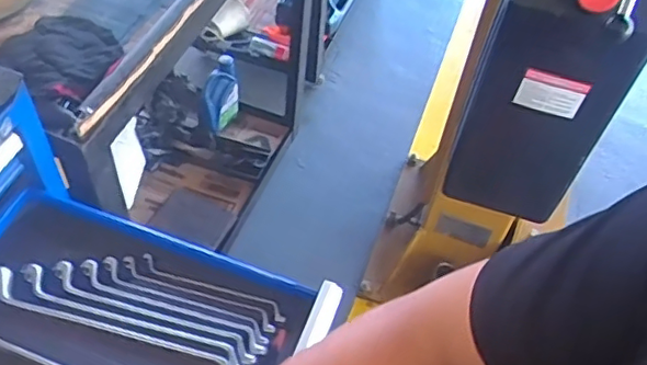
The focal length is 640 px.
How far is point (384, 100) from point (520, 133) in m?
1.182

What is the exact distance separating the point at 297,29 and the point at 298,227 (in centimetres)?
54.9

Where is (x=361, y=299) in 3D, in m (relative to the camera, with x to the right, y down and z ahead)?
(0.093, 0.290, 1.589)

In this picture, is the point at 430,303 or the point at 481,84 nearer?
the point at 430,303

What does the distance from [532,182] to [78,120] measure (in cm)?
62.3

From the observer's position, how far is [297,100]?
6.155 ft

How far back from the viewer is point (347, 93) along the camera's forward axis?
199.0 centimetres

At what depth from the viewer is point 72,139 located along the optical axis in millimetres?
790

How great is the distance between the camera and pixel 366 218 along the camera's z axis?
6.021 feet

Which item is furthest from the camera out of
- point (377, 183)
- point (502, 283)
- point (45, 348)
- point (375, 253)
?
point (377, 183)

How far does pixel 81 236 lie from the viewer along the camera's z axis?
0.761 m

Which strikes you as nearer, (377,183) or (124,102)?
(124,102)

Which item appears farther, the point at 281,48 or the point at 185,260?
the point at 281,48

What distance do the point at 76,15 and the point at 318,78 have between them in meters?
1.078

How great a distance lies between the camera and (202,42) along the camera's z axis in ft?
6.303

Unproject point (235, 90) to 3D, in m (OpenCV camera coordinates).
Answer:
(-0.240, -0.250, 1.741)

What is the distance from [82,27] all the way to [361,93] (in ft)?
3.884

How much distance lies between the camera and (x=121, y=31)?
954 mm

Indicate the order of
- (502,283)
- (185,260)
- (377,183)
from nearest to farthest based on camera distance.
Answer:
1. (502,283)
2. (185,260)
3. (377,183)

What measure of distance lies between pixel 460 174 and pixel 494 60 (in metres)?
0.218

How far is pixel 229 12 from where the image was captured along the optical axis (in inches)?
75.66

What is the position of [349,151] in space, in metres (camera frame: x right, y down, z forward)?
(0.075, -0.090, 1.887)

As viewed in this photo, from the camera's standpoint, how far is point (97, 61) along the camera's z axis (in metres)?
0.879
